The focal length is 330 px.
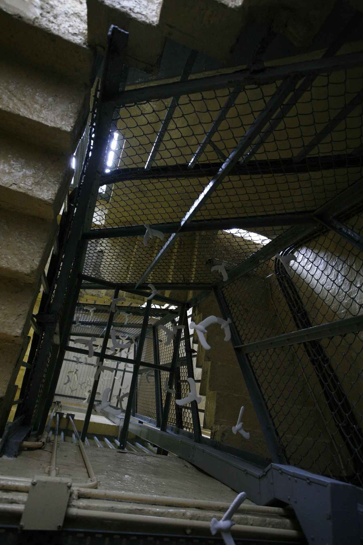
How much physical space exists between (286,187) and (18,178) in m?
1.89

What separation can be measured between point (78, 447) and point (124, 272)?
6.55ft

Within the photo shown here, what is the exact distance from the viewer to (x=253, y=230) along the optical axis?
312 cm

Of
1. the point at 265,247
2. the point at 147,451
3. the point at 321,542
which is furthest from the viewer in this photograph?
the point at 147,451

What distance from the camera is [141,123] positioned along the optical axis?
2.43 metres

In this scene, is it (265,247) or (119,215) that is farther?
(119,215)

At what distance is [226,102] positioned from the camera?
5.96ft

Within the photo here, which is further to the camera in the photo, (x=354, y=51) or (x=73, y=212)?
(x=73, y=212)

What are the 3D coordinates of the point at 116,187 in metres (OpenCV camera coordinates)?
(-0.52, -0.68, 2.63)

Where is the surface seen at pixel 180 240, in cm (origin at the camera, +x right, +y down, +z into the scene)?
(-1, -32, 335)

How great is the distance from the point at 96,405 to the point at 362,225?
346cm

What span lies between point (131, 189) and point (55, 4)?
50.6 inches

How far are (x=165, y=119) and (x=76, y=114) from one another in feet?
1.89

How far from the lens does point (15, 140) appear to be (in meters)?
1.65

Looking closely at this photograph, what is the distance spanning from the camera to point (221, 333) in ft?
13.1

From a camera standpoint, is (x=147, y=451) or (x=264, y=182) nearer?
(x=264, y=182)

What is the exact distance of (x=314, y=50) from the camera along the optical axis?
1877 mm

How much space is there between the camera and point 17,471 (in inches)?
55.8

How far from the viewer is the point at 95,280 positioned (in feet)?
13.2

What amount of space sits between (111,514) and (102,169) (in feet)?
6.18

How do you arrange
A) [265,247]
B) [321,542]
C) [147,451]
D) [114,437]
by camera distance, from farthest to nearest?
1. [114,437]
2. [147,451]
3. [265,247]
4. [321,542]

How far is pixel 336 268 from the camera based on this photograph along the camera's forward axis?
317cm

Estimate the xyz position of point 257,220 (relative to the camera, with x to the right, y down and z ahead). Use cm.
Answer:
(59, -40, 253)
